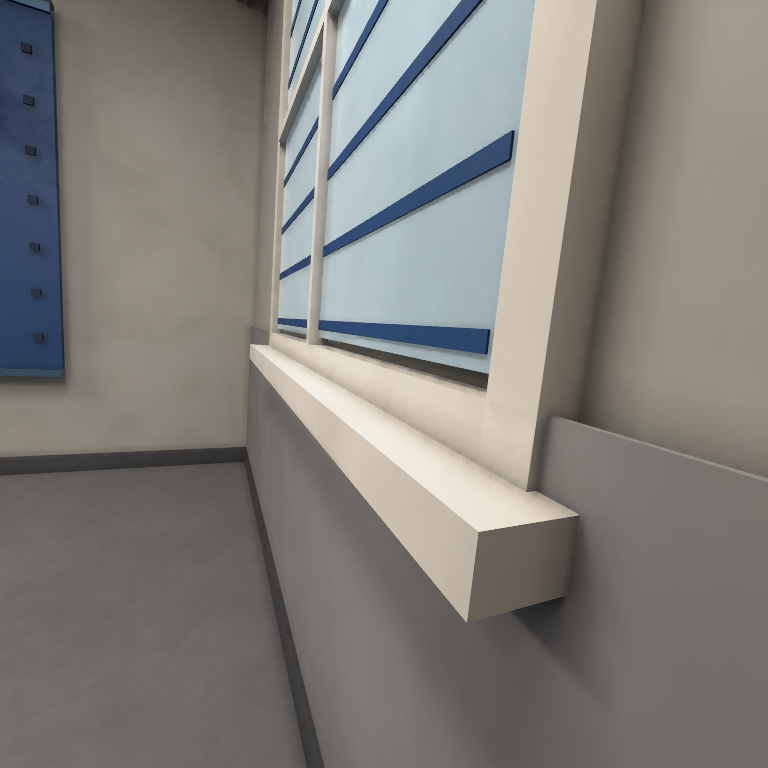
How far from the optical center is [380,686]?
0.56 meters

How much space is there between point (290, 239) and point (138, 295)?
154.4 centimetres

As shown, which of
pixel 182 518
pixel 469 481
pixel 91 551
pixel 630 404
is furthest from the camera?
pixel 182 518

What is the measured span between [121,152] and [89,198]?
1.057 feet

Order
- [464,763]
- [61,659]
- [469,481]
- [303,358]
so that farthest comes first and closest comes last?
[61,659] → [303,358] → [464,763] → [469,481]

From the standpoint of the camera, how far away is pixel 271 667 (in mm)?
1131

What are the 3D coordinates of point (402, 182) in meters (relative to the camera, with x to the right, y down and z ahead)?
(0.026, -0.286, 0.549)

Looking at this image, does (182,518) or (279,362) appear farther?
(182,518)

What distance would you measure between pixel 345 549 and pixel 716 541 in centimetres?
61.6

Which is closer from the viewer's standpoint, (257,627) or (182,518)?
(257,627)

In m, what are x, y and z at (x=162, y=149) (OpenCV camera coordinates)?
(-1.314, -1.391, 2.295)

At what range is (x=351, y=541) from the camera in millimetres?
685

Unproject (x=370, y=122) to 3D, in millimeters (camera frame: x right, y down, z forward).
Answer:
(-23, -447, 661)

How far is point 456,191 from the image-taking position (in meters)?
0.42

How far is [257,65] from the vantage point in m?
2.42

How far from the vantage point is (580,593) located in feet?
0.86

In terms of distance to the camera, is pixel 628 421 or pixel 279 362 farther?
pixel 279 362

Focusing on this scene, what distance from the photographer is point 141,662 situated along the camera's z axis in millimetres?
1112

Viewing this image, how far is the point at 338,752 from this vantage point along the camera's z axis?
0.73 m

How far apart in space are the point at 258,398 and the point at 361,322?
5.145 ft

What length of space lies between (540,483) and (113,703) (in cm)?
130.1

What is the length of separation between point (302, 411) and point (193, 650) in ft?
3.27

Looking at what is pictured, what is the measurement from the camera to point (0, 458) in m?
2.21
